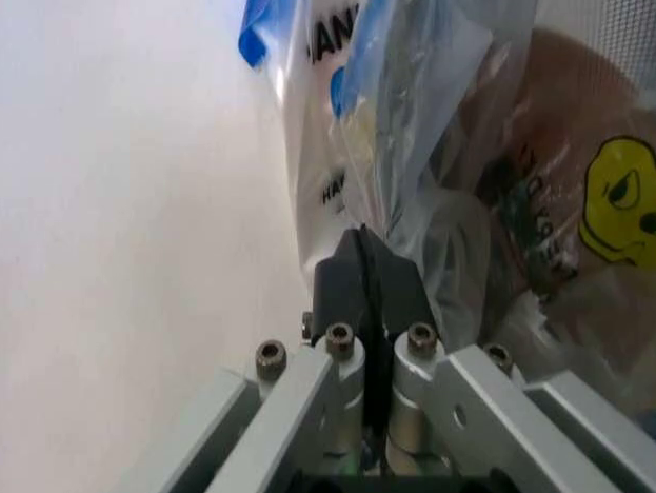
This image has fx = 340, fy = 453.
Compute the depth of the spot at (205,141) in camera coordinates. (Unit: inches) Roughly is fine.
Roughly 16 inches from the viewpoint.
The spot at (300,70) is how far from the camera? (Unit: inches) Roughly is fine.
The camera is 14 inches from the spot at (300,70).
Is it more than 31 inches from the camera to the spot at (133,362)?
nope
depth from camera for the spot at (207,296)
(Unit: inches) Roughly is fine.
Maybe 18 inches.
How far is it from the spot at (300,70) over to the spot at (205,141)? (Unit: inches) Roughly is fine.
Close to 5 inches.
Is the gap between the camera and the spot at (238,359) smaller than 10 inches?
nope
